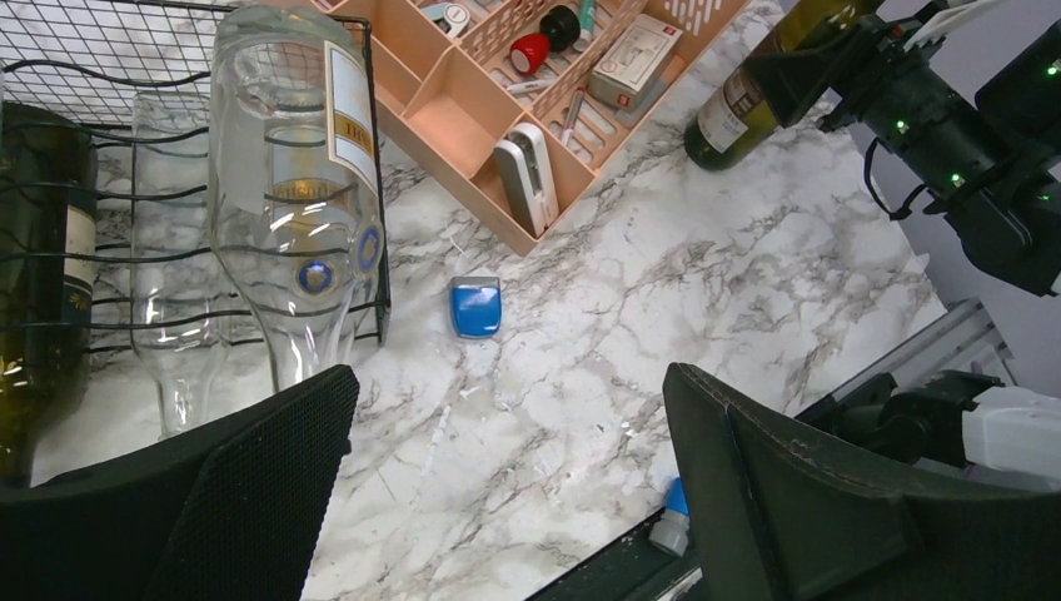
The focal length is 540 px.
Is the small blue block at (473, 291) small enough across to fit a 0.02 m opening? No
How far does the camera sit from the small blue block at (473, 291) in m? 0.470
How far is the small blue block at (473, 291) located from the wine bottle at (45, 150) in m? 0.308
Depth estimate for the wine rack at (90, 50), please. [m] 0.437
